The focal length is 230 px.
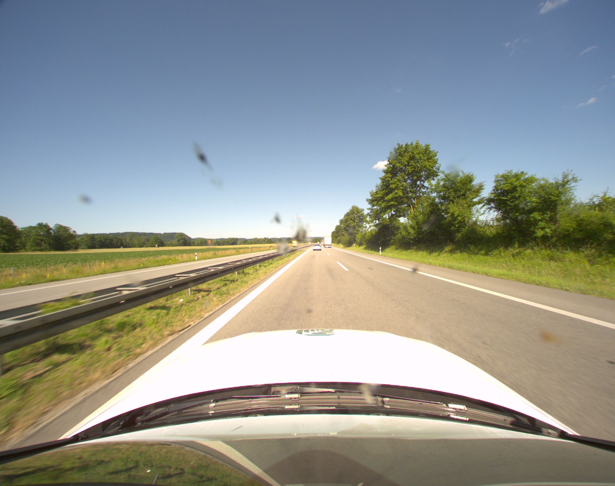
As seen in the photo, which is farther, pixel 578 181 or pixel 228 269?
pixel 578 181

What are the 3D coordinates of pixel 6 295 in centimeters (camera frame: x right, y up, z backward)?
(-1183, -207, -893)

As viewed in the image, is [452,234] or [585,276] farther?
[452,234]

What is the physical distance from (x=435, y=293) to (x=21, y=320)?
26.9 ft

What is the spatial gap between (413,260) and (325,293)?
587 inches

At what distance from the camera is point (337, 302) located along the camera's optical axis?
5.90 meters

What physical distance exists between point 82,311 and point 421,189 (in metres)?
38.2

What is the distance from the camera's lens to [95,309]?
3526 mm

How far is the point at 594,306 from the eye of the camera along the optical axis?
5.39 metres

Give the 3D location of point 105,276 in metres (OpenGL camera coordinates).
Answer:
(-12.91, -2.17, -14.42)

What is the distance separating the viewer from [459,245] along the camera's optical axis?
66.0ft

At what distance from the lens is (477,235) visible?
18024mm

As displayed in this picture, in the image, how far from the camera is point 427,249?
24.7m

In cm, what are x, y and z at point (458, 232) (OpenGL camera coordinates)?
(1223, 72, -1917)

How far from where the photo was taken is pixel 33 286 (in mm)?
11402

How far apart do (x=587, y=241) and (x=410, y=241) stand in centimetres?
1856

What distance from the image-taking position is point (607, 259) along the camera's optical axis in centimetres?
944

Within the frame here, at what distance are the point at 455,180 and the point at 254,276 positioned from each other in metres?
18.2

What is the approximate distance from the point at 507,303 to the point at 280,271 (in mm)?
9573

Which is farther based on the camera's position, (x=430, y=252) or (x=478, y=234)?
(x=430, y=252)

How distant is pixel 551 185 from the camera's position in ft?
38.9

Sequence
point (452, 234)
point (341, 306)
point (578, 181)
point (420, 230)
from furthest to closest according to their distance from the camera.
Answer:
1. point (420, 230)
2. point (452, 234)
3. point (578, 181)
4. point (341, 306)

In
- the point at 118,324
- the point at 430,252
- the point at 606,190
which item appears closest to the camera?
the point at 118,324
